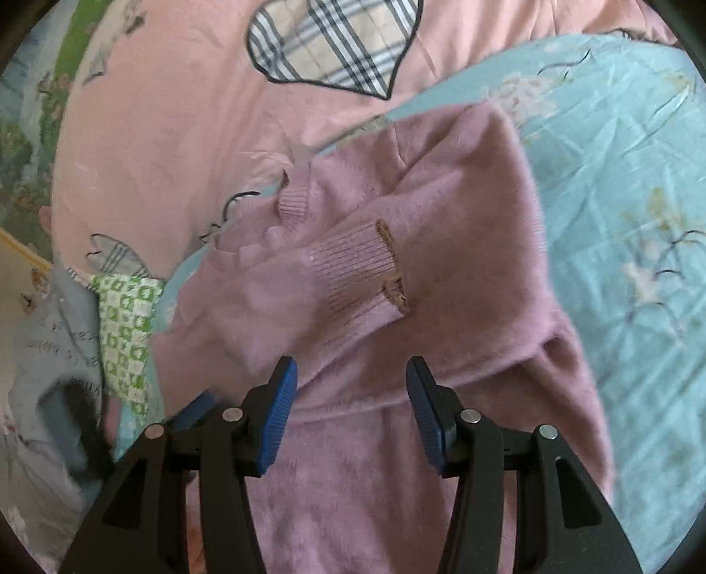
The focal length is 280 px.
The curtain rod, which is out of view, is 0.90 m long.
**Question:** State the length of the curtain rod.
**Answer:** 0.90 m

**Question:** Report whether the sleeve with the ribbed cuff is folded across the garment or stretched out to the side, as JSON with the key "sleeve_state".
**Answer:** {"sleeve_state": "folded across the garment"}

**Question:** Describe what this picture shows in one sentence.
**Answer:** A robotic gripper with two dark fingers is positioned over a knitted garment lying on a bed with patterned bedding.

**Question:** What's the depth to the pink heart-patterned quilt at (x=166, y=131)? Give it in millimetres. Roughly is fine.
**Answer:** 234 millimeters

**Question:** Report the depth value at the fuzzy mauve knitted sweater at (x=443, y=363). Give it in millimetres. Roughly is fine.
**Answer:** 137 millimeters

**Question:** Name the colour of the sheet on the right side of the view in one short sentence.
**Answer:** The sheet is light turquoise blue.

